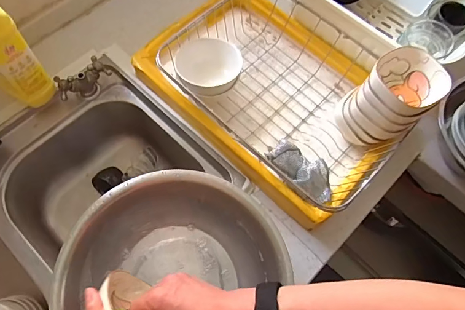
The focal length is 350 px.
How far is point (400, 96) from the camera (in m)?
0.51
